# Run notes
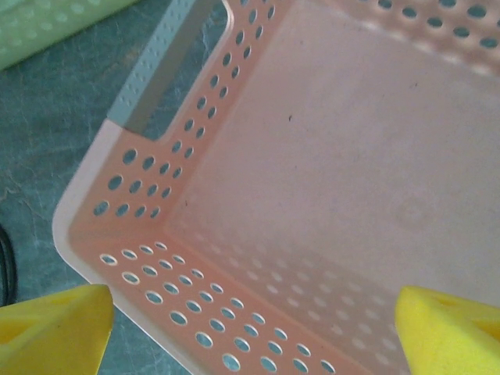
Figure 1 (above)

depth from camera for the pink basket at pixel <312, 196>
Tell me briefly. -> 19.7 cm or so.
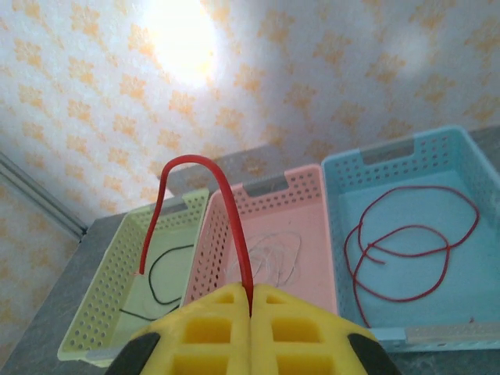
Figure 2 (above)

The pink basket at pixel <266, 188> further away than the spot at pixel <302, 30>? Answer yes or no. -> yes
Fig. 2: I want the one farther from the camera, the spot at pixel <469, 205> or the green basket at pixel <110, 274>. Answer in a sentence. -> The more distant is the green basket at pixel <110, 274>.
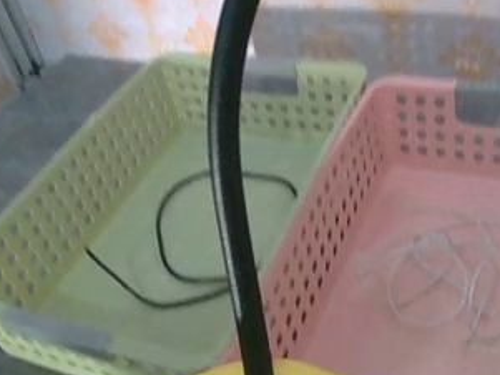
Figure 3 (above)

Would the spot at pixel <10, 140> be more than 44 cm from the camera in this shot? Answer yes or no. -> yes
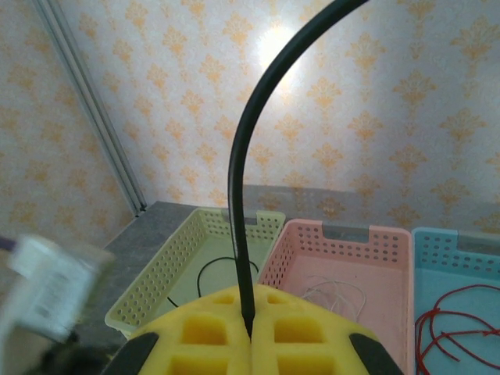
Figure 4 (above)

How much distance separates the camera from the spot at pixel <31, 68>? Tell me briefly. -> Looks like 64.7 cm.
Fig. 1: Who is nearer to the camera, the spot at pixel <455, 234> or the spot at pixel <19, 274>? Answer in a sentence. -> It's the spot at pixel <455, 234>.
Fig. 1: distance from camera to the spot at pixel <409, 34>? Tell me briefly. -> 18.9 cm.
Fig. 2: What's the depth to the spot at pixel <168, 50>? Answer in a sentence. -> It's roughly 51.3 cm from the lens.
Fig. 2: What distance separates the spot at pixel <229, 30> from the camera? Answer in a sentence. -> Its depth is about 48.1 cm.
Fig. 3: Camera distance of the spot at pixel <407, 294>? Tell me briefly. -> Roughly 44.1 cm.
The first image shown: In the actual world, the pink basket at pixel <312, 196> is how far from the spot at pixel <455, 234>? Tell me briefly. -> Roughly 8.5 cm in a straight line.
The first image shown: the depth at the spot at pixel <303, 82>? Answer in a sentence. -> It's about 20.5 cm away.
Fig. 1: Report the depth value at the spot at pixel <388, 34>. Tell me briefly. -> 19.5 cm.
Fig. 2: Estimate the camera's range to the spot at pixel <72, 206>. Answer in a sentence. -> It's 83.6 cm away.
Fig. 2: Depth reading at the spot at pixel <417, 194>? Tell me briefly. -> Somewhere near 48.3 cm.
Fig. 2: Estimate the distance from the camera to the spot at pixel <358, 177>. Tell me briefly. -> 52.2 cm, roughly.
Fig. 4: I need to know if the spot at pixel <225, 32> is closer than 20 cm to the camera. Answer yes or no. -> no
